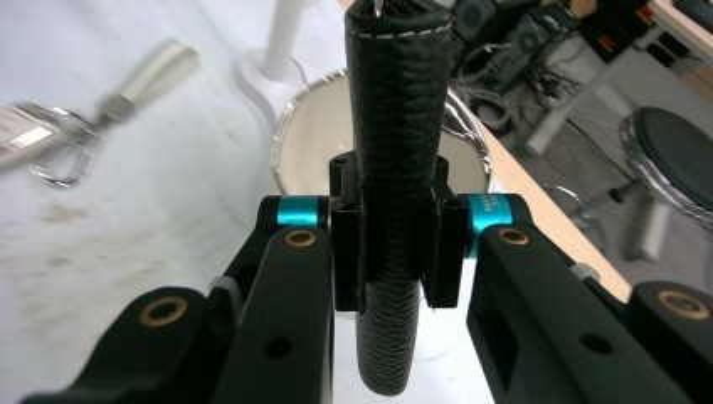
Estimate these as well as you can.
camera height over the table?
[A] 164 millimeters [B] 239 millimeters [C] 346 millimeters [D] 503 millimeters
B

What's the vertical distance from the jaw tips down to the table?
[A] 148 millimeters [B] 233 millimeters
A

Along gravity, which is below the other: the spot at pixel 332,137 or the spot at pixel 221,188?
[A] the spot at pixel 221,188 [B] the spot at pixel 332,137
A

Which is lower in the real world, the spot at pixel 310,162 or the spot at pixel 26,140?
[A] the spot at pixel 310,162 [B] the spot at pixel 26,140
B

